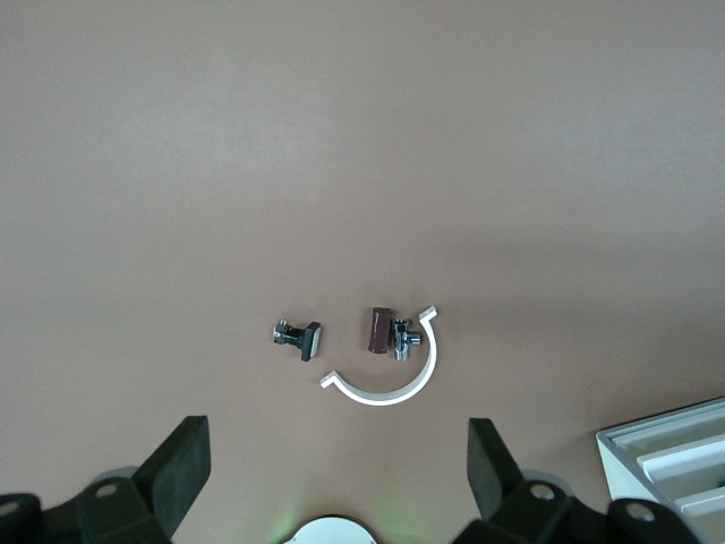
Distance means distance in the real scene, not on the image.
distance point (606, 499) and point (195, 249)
They're about 74.4 centimetres apart.

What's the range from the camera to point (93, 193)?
About 60.5 centimetres.

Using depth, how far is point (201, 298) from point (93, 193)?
Somewhere around 20.5 centimetres.

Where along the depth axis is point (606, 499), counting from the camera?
Looks like 69.6 centimetres.

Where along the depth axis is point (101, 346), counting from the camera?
Its depth is about 65.2 centimetres.

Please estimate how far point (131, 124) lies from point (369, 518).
About 68.9 centimetres apart.

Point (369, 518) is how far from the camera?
That's 70.8 centimetres.

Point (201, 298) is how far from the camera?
63.5 centimetres from the camera.

